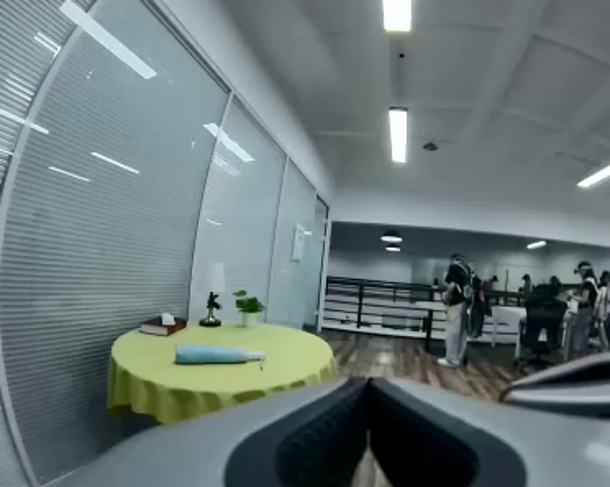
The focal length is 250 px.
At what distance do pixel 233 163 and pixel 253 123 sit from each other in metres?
0.478

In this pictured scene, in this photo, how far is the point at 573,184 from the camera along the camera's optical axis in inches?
119.45

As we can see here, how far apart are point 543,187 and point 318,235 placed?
4431mm

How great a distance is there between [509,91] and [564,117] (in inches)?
46.26

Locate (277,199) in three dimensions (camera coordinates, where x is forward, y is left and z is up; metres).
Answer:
(2.747, 0.302, 0.486)

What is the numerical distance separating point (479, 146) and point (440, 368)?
398.6 centimetres

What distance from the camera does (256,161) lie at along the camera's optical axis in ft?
7.433

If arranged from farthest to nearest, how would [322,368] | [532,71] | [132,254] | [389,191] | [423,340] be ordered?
[389,191], [423,340], [532,71], [132,254], [322,368]

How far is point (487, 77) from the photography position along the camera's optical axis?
2.270 m

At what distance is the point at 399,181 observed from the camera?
4380 mm

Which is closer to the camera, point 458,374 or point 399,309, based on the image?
point 458,374

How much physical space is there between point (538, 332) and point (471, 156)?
11.013ft

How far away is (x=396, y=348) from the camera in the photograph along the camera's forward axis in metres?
3.444

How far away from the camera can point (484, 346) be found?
324.9 centimetres

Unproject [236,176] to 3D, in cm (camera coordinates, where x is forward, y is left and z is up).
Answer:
(202.1, 56.2, 54.5)

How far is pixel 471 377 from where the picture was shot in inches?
85.86

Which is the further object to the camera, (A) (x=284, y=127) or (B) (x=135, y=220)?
(A) (x=284, y=127)

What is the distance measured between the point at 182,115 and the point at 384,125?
10.766ft

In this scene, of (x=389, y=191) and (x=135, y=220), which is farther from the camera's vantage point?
(x=389, y=191)

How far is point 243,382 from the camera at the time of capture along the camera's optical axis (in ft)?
2.463

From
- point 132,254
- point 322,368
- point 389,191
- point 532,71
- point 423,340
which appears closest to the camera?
point 322,368

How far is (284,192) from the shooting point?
286.5 centimetres

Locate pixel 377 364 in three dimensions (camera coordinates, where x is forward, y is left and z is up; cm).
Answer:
(279.3, -87.0, -153.4)
